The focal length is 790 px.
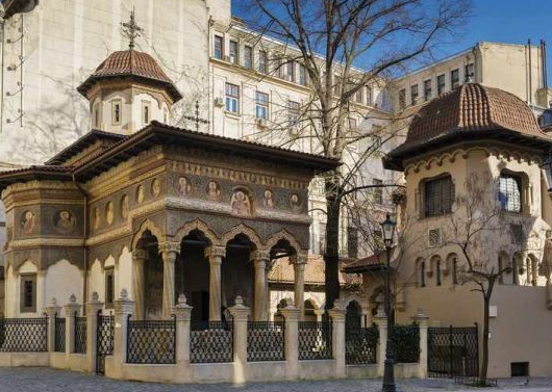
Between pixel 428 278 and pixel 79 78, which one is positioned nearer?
pixel 428 278

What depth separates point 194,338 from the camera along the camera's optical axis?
19617mm

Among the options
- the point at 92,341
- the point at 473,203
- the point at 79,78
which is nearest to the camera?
the point at 92,341

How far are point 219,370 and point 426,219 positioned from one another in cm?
1126

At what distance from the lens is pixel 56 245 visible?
91.3 ft

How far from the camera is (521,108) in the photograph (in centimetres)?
2708

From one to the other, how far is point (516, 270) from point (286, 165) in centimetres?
822

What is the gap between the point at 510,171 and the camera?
26443 millimetres

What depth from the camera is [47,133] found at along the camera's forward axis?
120ft

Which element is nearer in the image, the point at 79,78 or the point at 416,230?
the point at 416,230

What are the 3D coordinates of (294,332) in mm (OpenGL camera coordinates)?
(471, -3545, -20655)

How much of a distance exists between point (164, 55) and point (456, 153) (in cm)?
1997

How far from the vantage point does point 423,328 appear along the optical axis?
2294cm

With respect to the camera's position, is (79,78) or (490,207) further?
(79,78)

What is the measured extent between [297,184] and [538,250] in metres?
8.38

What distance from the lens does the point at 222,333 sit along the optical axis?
19570 mm

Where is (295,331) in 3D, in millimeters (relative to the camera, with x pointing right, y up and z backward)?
(499, -3520, -20670)

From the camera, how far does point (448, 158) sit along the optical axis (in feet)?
87.7

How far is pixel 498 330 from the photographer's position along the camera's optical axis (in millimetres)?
25099

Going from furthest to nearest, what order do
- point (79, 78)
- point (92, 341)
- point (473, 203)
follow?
point (79, 78)
point (473, 203)
point (92, 341)

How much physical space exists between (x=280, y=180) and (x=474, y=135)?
6.48m

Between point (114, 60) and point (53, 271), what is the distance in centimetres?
1000

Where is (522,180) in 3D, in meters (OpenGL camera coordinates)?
(8.33, 0.53, -26.96)
